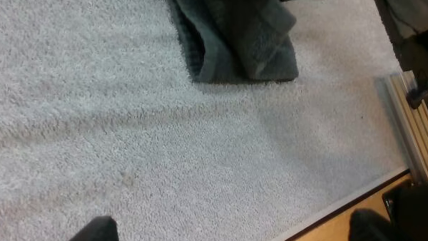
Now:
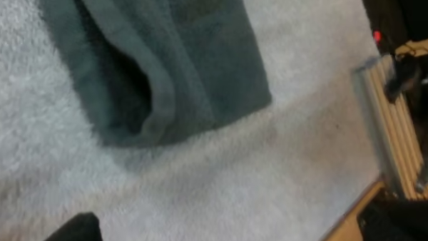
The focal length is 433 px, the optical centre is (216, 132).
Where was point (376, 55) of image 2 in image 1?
[399, 71]
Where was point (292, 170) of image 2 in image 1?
[319, 138]
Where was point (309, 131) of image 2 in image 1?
[334, 114]
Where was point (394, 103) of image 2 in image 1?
[416, 109]
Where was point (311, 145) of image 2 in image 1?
[336, 125]
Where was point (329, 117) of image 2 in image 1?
[353, 108]
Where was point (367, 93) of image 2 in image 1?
[390, 97]
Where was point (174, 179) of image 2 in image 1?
[220, 115]
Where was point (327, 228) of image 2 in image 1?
[351, 195]
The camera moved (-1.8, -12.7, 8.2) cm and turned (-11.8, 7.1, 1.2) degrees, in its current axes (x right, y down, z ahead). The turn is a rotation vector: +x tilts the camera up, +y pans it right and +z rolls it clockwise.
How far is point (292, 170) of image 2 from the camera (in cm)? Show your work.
Same point in image 1: (319, 138)
Lens distortion: small
With the camera's turn undone = (319, 138) rotated by (11.8, -7.1, -1.2) degrees = (264, 47)
Disparity in y = 47 - 170 = -123 px
Pixels from centre = 47 - 132 = -85 px
Depth = (focal length * move down - pixels from centre * move ahead) / disparity = (433 * (-12.7) - (-85) * 8.2) / (-123) = (-5499.1 - (-697)) / (-123) = -4802.1 / (-123) = 39.0 cm
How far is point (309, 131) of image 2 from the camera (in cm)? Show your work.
Same point in image 1: (334, 114)
Lens distortion: small
With the camera's turn undone = (334, 114) rotated by (11.8, -7.1, -1.2) degrees = (279, 22)
Disparity in y = 22 - 131 = -109 px
Pixels from centre = 22 - 132 = -110 px
Depth = (focal length * move down - pixels from centre * move ahead) / disparity = (433 * (-12.7) - (-110) * 8.2) / (-109) = (-5499.1 - (-902)) / (-109) = -4597.1 / (-109) = 42.2 cm
